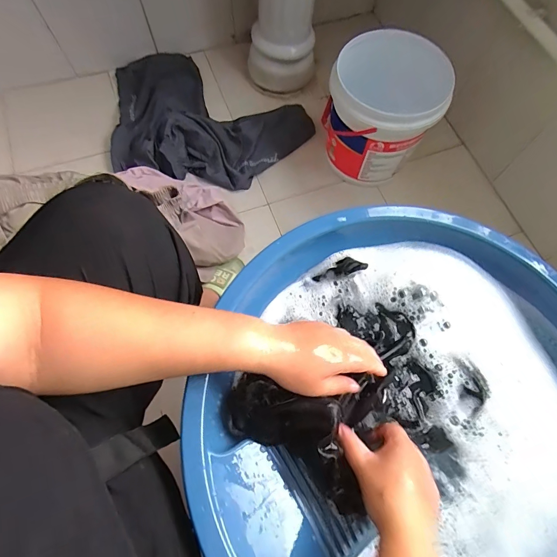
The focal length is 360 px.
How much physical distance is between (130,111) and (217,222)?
0.453 m

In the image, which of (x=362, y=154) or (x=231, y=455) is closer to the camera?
(x=231, y=455)

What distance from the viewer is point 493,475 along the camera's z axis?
395mm

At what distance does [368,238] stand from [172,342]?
0.963ft

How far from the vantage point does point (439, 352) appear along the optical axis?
44.6cm

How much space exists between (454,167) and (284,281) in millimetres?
811

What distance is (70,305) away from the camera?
0.949ft

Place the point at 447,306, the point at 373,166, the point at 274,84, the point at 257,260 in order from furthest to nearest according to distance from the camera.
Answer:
the point at 274,84
the point at 373,166
the point at 447,306
the point at 257,260

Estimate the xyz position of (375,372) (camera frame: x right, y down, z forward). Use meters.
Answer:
(0.104, 0.101, 0.381)

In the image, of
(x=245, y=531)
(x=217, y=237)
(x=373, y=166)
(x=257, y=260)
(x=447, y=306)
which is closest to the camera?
(x=245, y=531)

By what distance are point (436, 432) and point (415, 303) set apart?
0.507 ft

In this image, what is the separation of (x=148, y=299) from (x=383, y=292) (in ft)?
0.963

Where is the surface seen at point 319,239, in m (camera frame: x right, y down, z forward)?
(0.052, -0.049, 0.450)

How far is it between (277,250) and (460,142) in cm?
88.7

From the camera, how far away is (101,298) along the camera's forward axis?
304 mm

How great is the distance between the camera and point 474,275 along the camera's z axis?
470mm

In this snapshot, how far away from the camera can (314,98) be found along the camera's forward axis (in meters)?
1.087

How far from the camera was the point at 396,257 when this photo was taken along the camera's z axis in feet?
1.575

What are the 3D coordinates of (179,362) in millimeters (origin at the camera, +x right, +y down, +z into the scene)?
(-89, 75, 319)

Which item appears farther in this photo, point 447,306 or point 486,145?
point 486,145

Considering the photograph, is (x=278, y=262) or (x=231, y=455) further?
(x=278, y=262)

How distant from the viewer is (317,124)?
43.63 inches

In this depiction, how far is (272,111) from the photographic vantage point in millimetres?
1060
